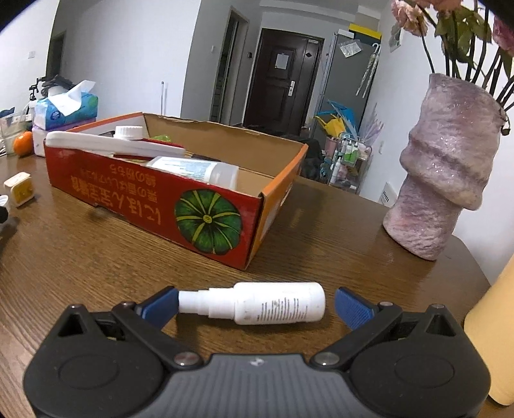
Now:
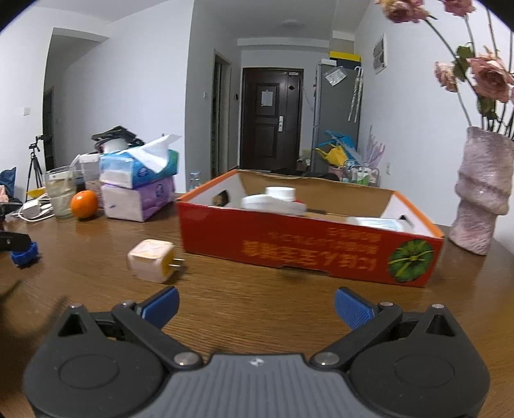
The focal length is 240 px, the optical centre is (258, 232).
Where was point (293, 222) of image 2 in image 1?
[90, 158]
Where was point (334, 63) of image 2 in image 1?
[351, 35]
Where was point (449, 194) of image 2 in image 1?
hidden
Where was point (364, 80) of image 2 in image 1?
[379, 58]
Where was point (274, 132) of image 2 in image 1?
[283, 96]
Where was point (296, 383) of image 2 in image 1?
on the gripper
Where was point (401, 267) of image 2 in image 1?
[195, 229]
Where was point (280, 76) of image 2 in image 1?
[299, 41]
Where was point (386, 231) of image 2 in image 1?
[160, 172]
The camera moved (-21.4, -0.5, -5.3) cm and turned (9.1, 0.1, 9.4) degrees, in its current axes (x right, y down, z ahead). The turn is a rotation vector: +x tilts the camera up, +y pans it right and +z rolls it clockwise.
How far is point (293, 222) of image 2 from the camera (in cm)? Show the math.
In image 1: (90, 158)
Lens distortion: too large to triangulate
Depth ~ 24.7 cm
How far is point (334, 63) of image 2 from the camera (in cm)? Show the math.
In image 1: (351, 35)
Lens distortion: too large to triangulate
Depth ~ 221.7 cm
